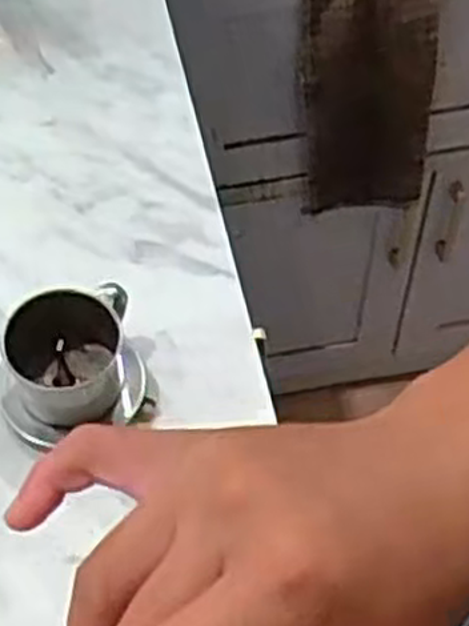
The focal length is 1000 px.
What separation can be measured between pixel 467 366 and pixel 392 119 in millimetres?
880

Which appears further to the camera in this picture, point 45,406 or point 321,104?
point 321,104

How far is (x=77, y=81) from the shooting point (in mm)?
831

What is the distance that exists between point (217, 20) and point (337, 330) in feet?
1.895

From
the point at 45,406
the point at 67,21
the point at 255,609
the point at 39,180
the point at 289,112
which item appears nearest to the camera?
the point at 255,609

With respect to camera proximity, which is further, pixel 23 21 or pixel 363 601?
pixel 23 21

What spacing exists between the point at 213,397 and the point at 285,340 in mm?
811

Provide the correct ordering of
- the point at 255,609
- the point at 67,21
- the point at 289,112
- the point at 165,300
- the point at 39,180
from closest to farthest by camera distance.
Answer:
1. the point at 255,609
2. the point at 165,300
3. the point at 39,180
4. the point at 67,21
5. the point at 289,112

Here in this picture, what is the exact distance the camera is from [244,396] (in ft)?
2.131

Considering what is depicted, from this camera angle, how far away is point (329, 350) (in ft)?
4.912

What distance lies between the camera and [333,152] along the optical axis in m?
1.187

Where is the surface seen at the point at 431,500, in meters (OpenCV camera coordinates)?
(0.052, 0.050, 0.271)

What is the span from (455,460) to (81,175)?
53.1cm

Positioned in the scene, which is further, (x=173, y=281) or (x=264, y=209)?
(x=264, y=209)

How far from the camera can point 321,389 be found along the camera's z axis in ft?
5.197

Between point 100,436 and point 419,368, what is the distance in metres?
1.350

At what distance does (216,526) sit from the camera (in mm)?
250

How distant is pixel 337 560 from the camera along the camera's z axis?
0.245 metres

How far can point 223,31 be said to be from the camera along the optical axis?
101.4cm

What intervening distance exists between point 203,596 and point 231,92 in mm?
896

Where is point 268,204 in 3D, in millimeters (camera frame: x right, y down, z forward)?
(40, -130, 1219)

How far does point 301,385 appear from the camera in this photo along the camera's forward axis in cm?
156.3

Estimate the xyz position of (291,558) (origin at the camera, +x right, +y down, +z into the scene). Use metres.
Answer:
(0.014, 0.060, 0.243)
